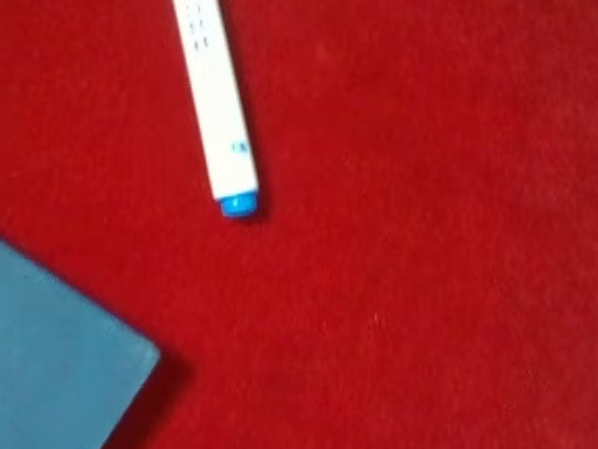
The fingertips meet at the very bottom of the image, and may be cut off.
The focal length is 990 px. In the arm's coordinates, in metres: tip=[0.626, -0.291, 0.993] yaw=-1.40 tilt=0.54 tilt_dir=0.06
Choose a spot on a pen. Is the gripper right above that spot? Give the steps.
Pen: pixel (205, 47)
Going straight down, the gripper lands at: (199, 369)
Gap right in the picture ≈ 0.002 m
Gap up in the picture ≈ 0.115 m
Picture right, in the arm's axes = (cos(yaw), sin(yaw)) = (cos(-1.40), sin(-1.40)) = (0.170, -0.985)
Picture up, in the arm's axes = (-sin(yaw), cos(yaw)) = (0.985, 0.170)
Move = gap right × picture right + gap up × picture up = 0.002 × (0.170, -0.985) + 0.115 × (0.985, 0.170) = (0.114, 0.018) m
Target = tip + move = (0.626, -0.291) + (0.114, 0.018) = (0.740, -0.273) m
Distance to move = √(0.114² + 0.018²) = 0.115 m
Lined up (within 0.02 m)? 0.115 ≥ 0.02, so no
